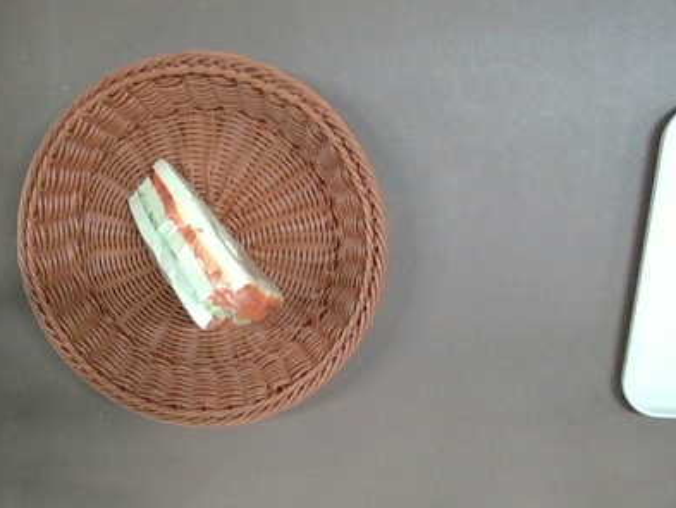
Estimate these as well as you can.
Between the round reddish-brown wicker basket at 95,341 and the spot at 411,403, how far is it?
11.1 inches.
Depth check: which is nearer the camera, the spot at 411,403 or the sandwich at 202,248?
The sandwich at 202,248.
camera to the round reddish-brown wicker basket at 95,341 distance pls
21.4 inches.
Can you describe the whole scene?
A round, woven reddish-brown basket sits on the left side of a plain grey-brown surface, holding a sandwich with white bread and red and green filling. At the right edge, part of a white object with rounded corners is visible. The surface between them is empty.
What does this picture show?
It shows a wedge-shaped sandwich lying in a round reddish-brown wicker basket on a grey-brown surface, with part of a white object at the right edge.
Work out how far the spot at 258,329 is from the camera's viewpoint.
22.4 inches.
